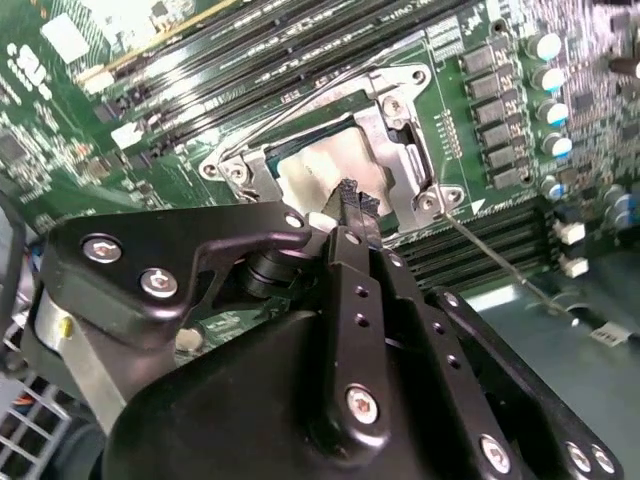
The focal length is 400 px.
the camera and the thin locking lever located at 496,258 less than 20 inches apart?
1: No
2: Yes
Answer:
2
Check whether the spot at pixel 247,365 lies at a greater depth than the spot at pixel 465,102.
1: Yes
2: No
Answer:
2
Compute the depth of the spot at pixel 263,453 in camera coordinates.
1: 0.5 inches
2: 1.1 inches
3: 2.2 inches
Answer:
3
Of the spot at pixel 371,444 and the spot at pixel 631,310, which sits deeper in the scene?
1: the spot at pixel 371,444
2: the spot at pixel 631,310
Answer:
2
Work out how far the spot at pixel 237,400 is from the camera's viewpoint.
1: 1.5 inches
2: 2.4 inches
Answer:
2
